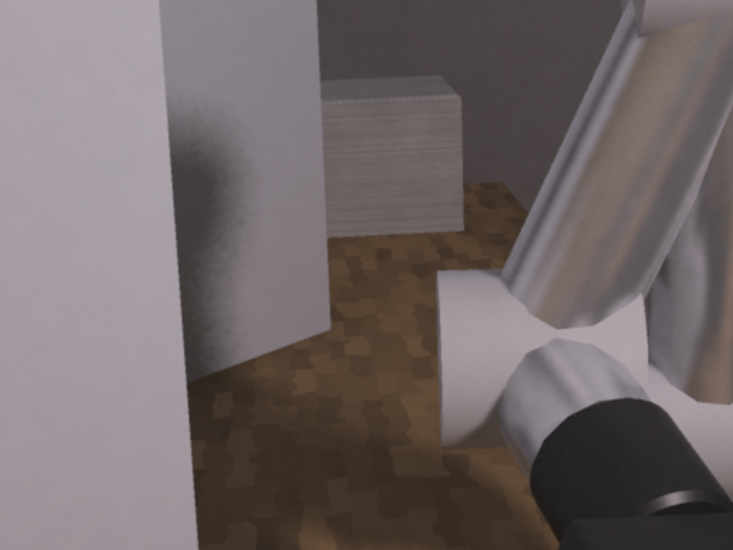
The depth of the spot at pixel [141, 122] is 65.9 cm.
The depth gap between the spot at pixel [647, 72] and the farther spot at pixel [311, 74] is 66.4 cm.
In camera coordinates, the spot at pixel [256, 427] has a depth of 110.2 cm.
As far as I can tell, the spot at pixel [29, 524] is 67.2 cm from the camera.
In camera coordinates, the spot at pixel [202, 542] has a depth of 91.3 cm.
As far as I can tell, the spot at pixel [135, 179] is 66.3 cm from the camera.
